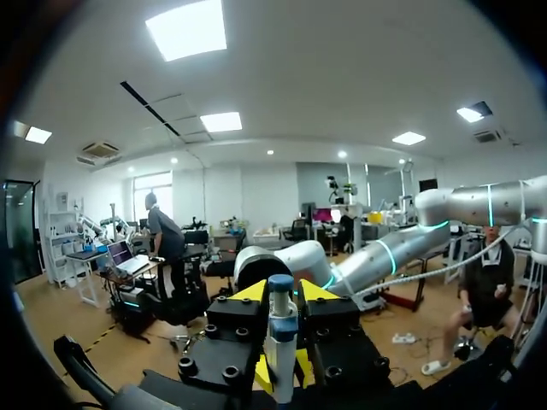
1. camera to point (314, 132) distance pls
A) 8 feet
B) 5 feet
C) 4 feet
D) 11 feet
D
2. How far would I have to move to get from point (254, 61) to point (304, 92) in a straight line?
A) 4 feet
B) 3 feet
B
3. Depth to point (377, 178), please.
A) 4 feet
B) 7 feet
C) 18 feet
D) 11 feet
C
4. Work out which of point (352, 77) and point (304, 92) is closer to the camera.
A) point (352, 77)
B) point (304, 92)
A
5. Please report the distance between the lens and point (377, 221).
A) 9 feet
B) 13 feet
B
6. Report the depth value at point (140, 161).
A) 19 feet
B) 10 feet
B
7. Let me know the depth of point (254, 61).
A) 4 feet
B) 7 feet
A
8. dist point (314, 132) to point (140, 161)?
A) 13 feet
B) 8 feet
A
